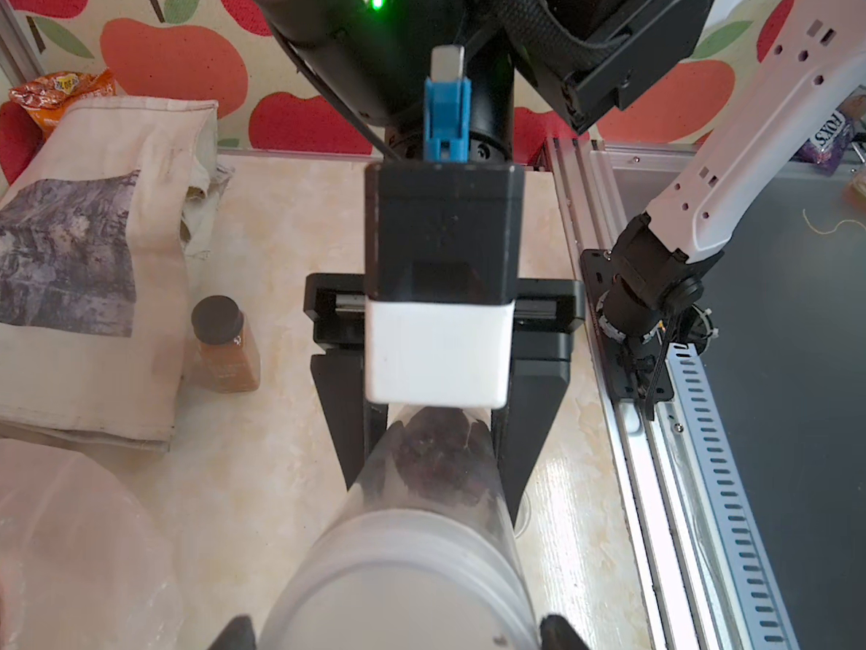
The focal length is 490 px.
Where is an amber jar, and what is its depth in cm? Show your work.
Position in the image: (216, 317)
Opposite edges: (200, 353), (252, 336)
Span in pixels = √((252 − 200)² + (353 − 336)²) = 55 px
Actual span ≈ 4.7 cm
Distance = focal length × actual span ÷ span in pixels = 490 × 4.7 ÷ 55 = 41.9 cm
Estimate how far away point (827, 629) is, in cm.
44.0
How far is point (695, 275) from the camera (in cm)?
46.5
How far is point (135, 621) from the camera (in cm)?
21.5
